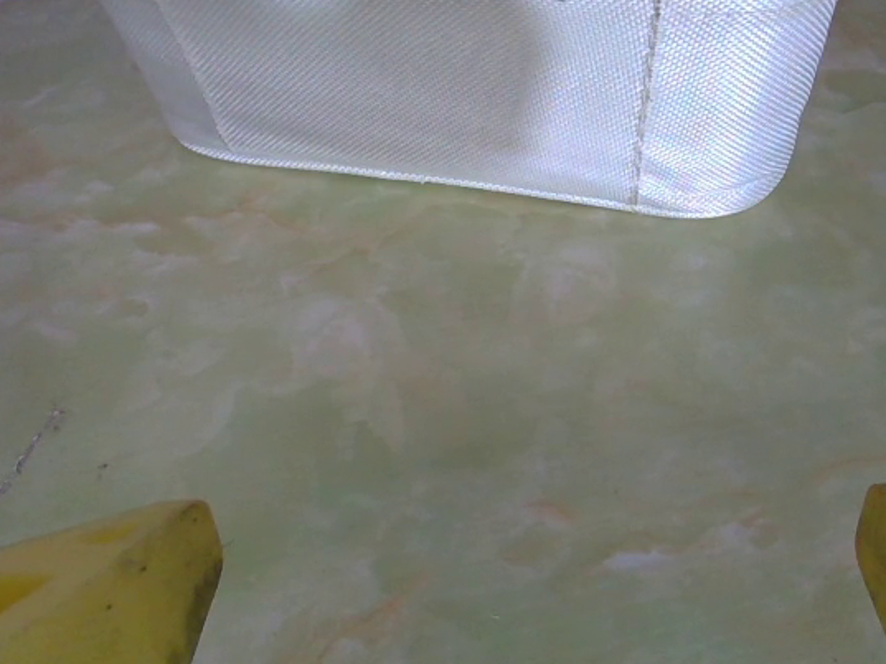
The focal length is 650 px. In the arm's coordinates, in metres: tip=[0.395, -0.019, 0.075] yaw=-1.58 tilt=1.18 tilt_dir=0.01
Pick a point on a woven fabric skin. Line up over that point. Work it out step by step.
Woven fabric skin: pixel (471, 42)
Spot straight below the gripper: (551, 638)
Gap right in the picture ≈ -0.015 m
Gap up in the picture ≈ 0.137 m
Picture right, in the arm's axes = (cos(yaw), sin(yaw)) = (cos(-1.58), sin(-1.58)) = (-0.009, -1.000)
Picture up, in the arm's axes = (-sin(yaw), cos(yaw)) = (1.000, -0.009)
Move = gap right × picture right + gap up × picture up = -0.015 × (-0.009, -1.000) + 0.137 × (1.000, -0.009) = (0.137, 0.014) m
New position = tip + move = (0.395, -0.019) + (0.137, 0.014) = (0.532, -0.005) m
Distance to move = √(0.137² + 0.014²) = 0.138 m
Lined up before the move (within 0.02 m)? 0.138 ≥ 0.02, so no
